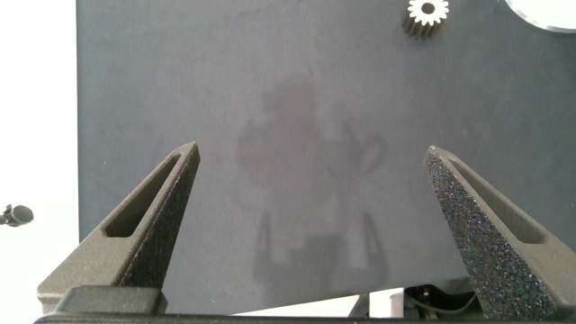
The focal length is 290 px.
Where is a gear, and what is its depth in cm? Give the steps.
Pixel: (427, 23)
Edge pixels: (404, 18), (445, 18)
Apparent span = 445 - 404 = 41 px
True span ≈ 4.3 cm
Depth = focal length * true span / apparent span = 290 * 4.3 / 41 = 30.4 cm
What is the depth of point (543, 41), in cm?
32.6
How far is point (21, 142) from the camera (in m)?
0.367
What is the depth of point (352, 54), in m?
0.347
